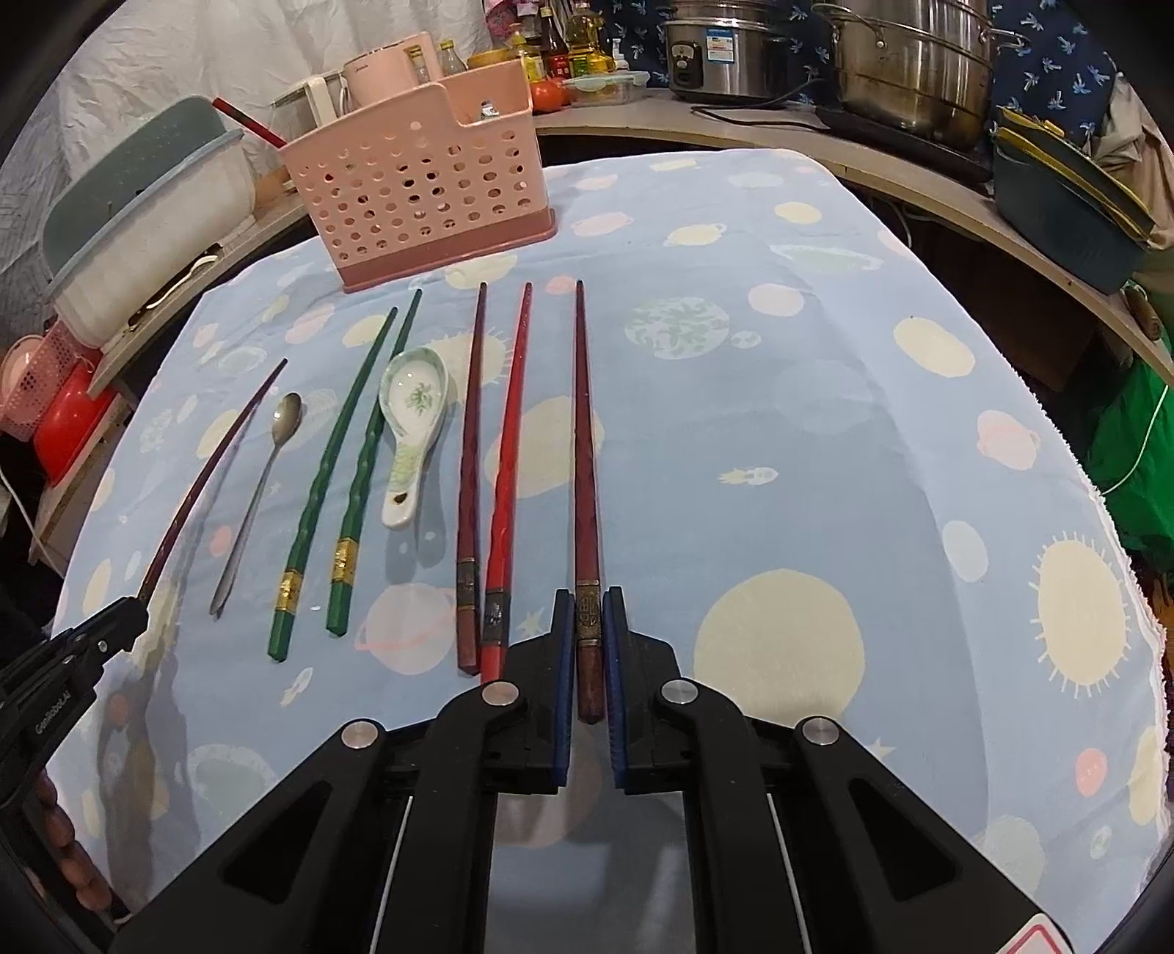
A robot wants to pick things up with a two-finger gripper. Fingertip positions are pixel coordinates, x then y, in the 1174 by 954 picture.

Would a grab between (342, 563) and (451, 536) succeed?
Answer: No

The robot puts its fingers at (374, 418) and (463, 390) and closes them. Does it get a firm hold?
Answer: Yes

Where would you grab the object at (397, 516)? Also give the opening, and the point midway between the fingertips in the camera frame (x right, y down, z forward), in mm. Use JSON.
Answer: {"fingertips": [[380, 476], [472, 363]], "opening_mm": 73, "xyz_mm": [-75, -36, 200]}

